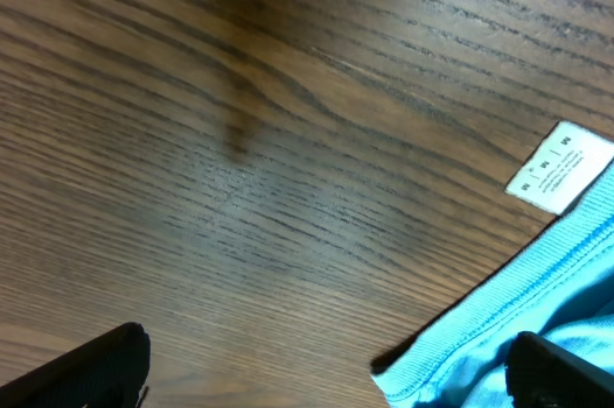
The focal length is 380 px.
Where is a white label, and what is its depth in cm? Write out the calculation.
Location: (560, 167)
Opposite edges: (532, 203), (592, 132)
Apparent span = sqrt((592 - 532)**2 + (203 - 132)**2) = 93 px
Actual span ~ 2.7 cm
Distance from the camera = focal length * actual span / apparent span = 380 * 2.7 / 93 = 11.0 cm
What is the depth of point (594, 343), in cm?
14.3
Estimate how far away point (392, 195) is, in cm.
12.6
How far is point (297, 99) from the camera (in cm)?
10.9
